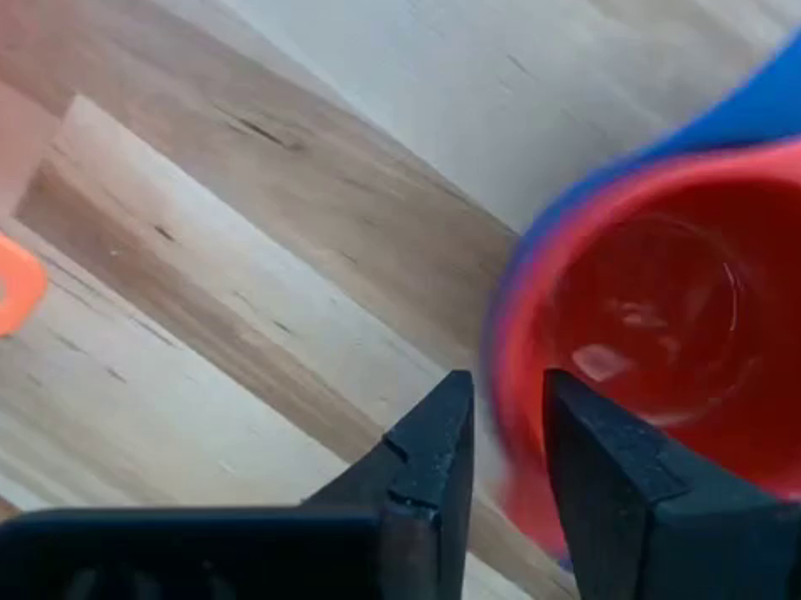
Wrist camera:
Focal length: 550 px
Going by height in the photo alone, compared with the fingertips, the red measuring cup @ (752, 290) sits higher.
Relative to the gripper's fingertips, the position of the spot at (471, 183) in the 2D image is higher.
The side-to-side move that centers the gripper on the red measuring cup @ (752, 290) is 6 centimeters to the right.
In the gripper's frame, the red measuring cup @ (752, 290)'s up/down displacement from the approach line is 1 centimeter up.
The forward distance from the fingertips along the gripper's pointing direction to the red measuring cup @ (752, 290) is 3 centimeters.
